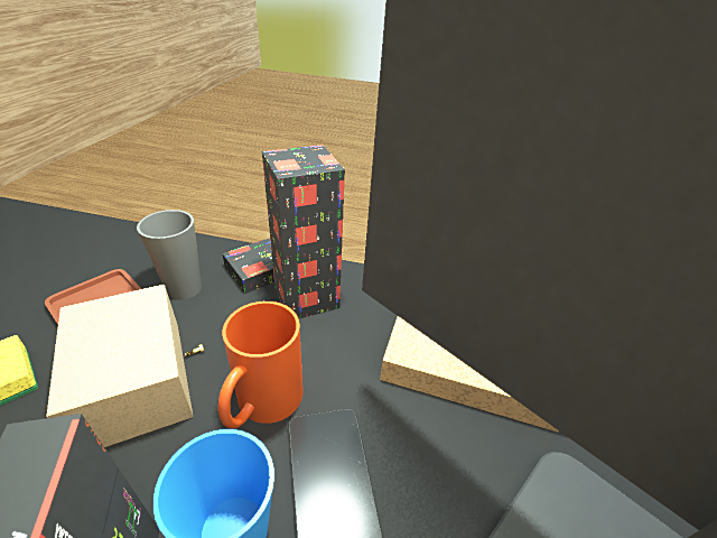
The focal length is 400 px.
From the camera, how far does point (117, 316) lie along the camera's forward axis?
1.401ft

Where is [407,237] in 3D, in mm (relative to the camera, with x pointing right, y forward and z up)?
(37, 310, 24)

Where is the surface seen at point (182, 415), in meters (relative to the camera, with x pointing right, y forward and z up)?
(-0.179, 0.409, -0.148)

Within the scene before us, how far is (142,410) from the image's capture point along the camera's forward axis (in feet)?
1.252

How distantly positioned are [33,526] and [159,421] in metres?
0.225

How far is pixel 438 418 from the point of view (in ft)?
1.422

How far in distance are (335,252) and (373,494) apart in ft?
0.852

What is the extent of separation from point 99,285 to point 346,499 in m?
0.442

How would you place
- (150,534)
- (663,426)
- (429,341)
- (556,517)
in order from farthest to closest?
(429,341), (556,517), (150,534), (663,426)

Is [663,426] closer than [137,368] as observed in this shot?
Yes

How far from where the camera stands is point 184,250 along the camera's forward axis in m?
0.502

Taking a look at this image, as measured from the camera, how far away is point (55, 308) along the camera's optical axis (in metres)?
0.521

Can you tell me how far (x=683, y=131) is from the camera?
16.7 centimetres

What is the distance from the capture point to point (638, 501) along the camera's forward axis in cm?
37.8

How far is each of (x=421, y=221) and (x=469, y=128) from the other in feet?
0.252

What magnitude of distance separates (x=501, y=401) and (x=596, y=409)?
181mm

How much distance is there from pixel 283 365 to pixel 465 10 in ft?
0.994

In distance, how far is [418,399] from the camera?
0.450 metres

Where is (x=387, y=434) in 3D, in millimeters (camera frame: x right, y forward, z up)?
(29, 416, -170)

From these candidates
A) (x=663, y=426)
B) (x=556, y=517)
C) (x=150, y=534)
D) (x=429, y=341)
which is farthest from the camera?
(x=429, y=341)

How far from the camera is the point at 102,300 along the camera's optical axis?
44.3cm
